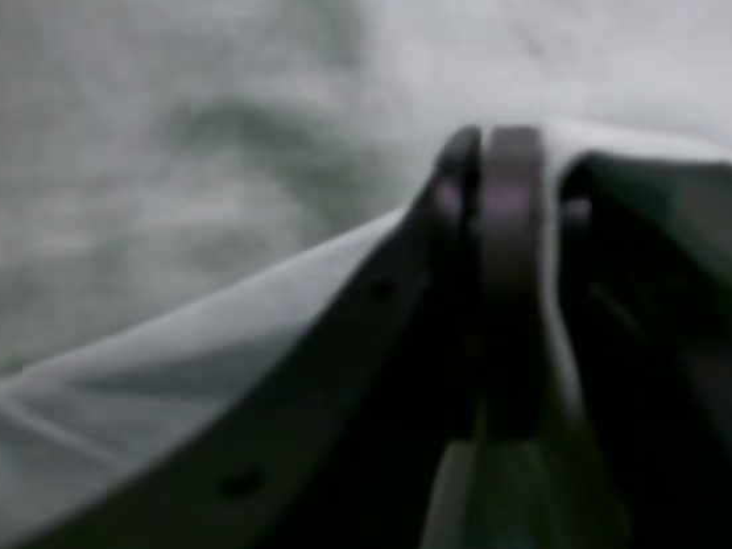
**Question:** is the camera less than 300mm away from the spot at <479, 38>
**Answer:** Yes

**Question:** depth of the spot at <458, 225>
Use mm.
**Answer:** In camera coordinates, the spot at <458, 225> has a depth of 94mm.

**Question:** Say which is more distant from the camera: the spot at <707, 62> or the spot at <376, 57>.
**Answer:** In terms of distance to the camera, between the spot at <707, 62> and the spot at <376, 57> the larger belongs to the spot at <376, 57>.

